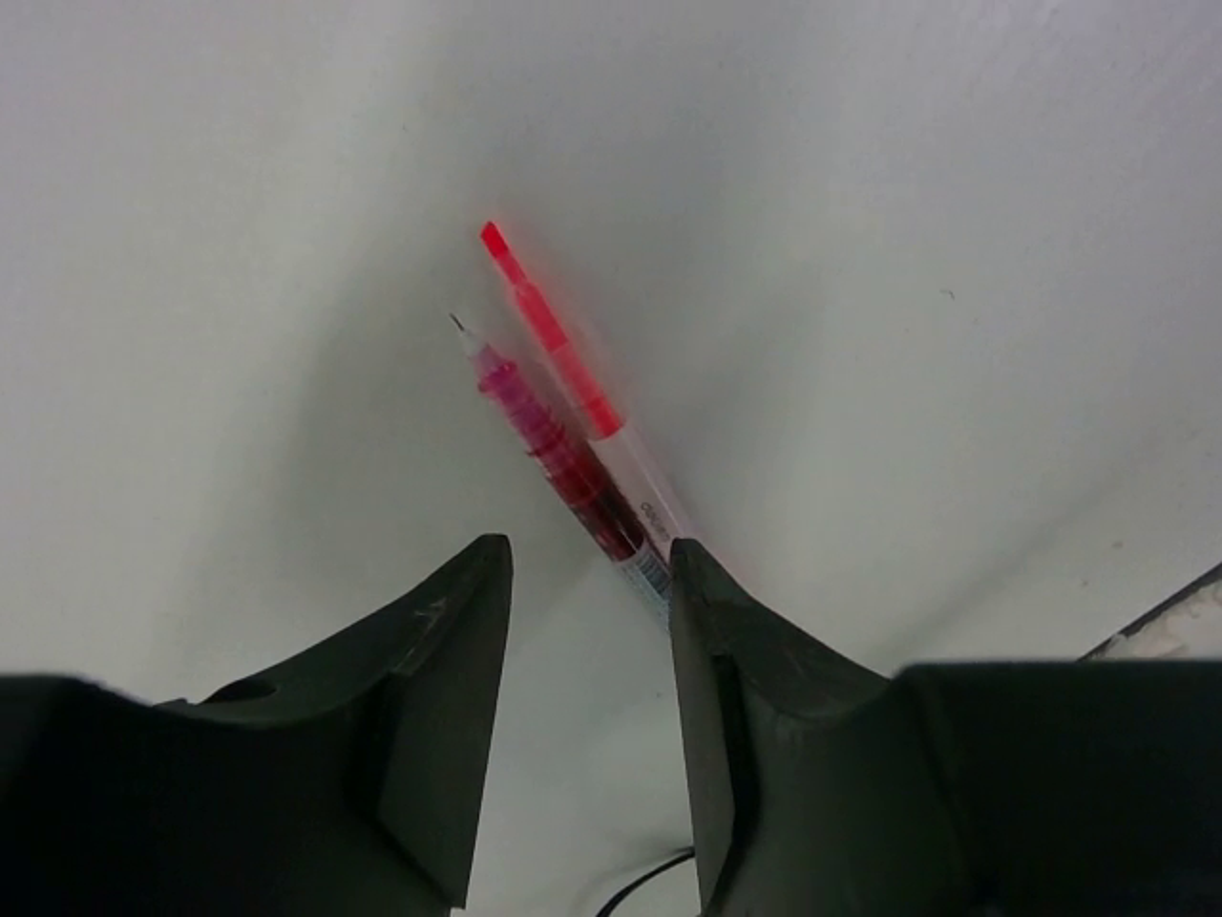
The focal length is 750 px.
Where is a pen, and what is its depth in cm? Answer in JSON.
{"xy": [566, 459], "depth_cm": 15.2}
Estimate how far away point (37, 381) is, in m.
0.148
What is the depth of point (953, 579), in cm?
17.9
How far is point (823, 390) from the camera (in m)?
0.147
